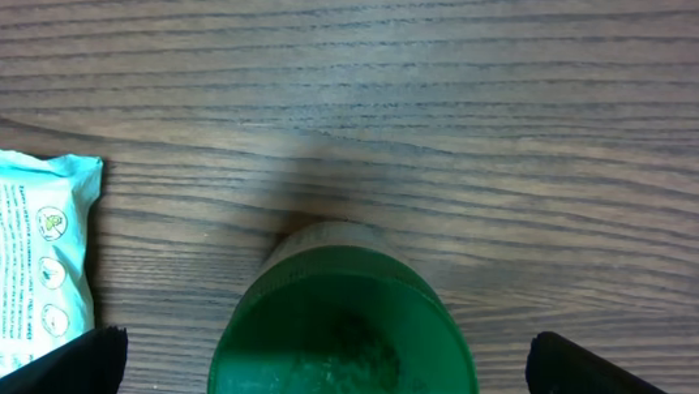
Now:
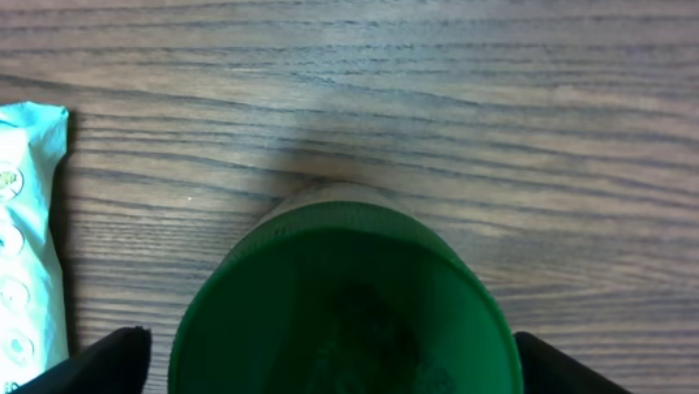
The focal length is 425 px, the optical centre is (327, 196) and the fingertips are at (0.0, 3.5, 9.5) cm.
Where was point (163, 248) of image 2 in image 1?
[182, 278]
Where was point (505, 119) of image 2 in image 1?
[476, 165]
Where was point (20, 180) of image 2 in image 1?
[64, 222]
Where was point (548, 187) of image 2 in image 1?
[514, 223]
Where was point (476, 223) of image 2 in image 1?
[454, 254]
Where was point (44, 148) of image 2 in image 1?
[83, 193]
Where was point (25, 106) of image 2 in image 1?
[67, 158]
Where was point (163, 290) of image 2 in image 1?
[182, 315]
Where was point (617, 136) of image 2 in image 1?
[570, 179]
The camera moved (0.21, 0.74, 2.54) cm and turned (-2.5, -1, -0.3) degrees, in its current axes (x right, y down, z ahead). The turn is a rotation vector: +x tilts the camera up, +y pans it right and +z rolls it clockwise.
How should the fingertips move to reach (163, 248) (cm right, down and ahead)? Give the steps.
In image 1: (182, 278)
Lens distortion: small
With the camera's turn undone = (182, 278) rotated by (2.5, 1, 0.3) degrees = (191, 258)
Shift in x = 191 - 163 = 28 px
Pixels from centre = 191 - 327 = -136 px
Depth = (focal length · move right - pixels from centre · move ahead) / shift = (425 · 0.21 - (-136) · 2.54) / 28 = (89.25 - (-345.44)) / 28 = 434.69 / 28 = 15.5 cm
Right of the camera = (x - centre x) · depth / focal length = (163 - 327) · 15.5 / 425 = -6.0 cm
Down from the camera = (y - centre y) · depth / focal length = (248 - 196) · 15.5 / 425 = 1.9 cm
From the fingertips = (right, down, depth) - fingertips = (-6.0, 1.9, 15.5) - (0.0, 3.5, 9.5) = (-6.0, -1.6, 6.0) cm
Would closing now pinch that exact spot? no
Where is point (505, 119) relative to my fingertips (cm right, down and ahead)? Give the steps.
In image 1: (476, 165)
Lens distortion: small
With the camera's turn undone = (476, 165) rotated by (2.5, 1, 0.3) degrees = (485, 147)
Shift in y = 147 - 119 = 28 px
Pixels from centre = 147 - 196 = -49 px
Depth = (focal length · move down - pixels from centre · move ahead) / shift = (425 · 0.74 - (-49) · 2.54) / 28 = (314.5 - (-124.46)) / 28 = 438.96 / 28 = 15.7 cm
Right of the camera = (x - centre x) · depth / focal length = (505 - 327) · 15.7 / 425 = 6.6 cm
Down from the camera = (y - centre y) · depth / focal length = (119 - 196) · 15.7 / 425 = -2.8 cm
From the fingertips = (right, down, depth) - fingertips = (6.6, -2.8, 15.7) - (0.0, 3.5, 9.5) = (6.6, -6.3, 6.2) cm
Would closing now pinch that exact spot? no
